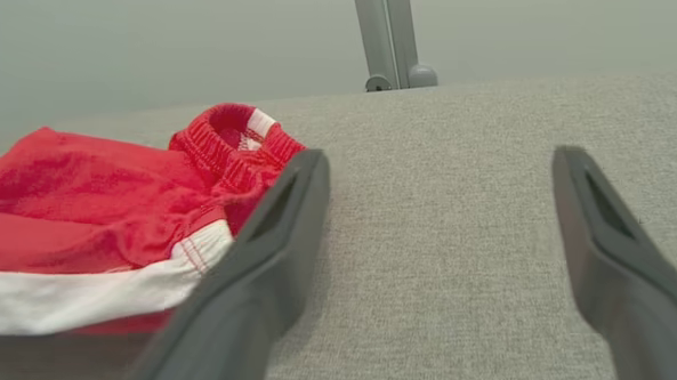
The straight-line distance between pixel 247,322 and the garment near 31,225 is 218 mm.
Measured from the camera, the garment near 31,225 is 262 mm away.
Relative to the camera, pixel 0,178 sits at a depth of 287 mm.
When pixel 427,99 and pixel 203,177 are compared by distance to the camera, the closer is pixel 203,177.
